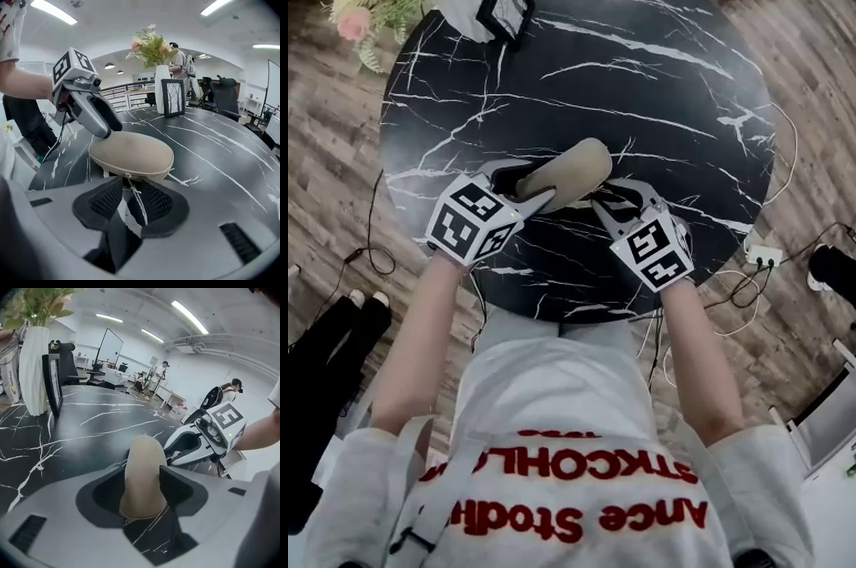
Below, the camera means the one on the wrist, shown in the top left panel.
Query: Where along the depth axis is the spot at pixel <206, 172>, counting from the camera?
a: 123 millimetres b: 248 millimetres
Result: a
Query: Tell me the distance from the viewpoint to the spot at pixel <108, 71>.
a: 721 millimetres b: 1189 millimetres c: 1962 millimetres d: 3236 millimetres
Result: d
Query: Which sits further from the lens, the spot at pixel <102, 172> or the spot at pixel <162, 89>?
a: the spot at pixel <102, 172> b: the spot at pixel <162, 89>
Result: b
Query: How far away does the spot at pixel <108, 166> sit from the point where this was shot?
a: 126 millimetres b: 64 millimetres c: 33 millimetres d: 248 millimetres
Result: a
Query: Camera distance of the spot at pixel <90, 84>?
a: 61 millimetres b: 133 millimetres
Result: b
Query: Distance of the spot at pixel <157, 151> from the lens?
a: 126 millimetres b: 66 millimetres
Result: a
